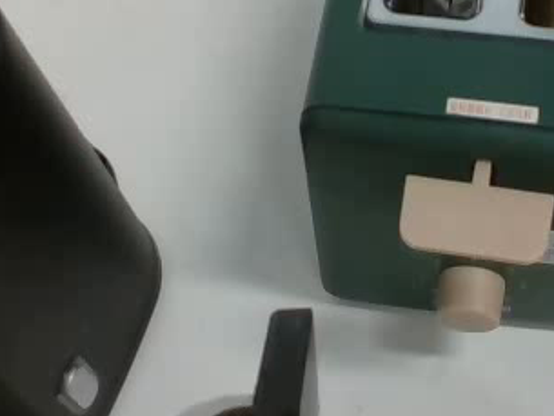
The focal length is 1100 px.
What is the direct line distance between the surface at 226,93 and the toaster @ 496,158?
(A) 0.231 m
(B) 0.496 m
(A) 0.231 m
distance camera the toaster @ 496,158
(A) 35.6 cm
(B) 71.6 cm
(A) 35.6 cm
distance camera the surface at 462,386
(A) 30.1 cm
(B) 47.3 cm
(B) 47.3 cm
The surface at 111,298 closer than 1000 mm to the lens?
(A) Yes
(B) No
(A) Yes
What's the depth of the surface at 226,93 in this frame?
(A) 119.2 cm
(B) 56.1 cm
(B) 56.1 cm
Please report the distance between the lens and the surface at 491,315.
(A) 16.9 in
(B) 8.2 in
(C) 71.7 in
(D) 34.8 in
(A) 16.9 in
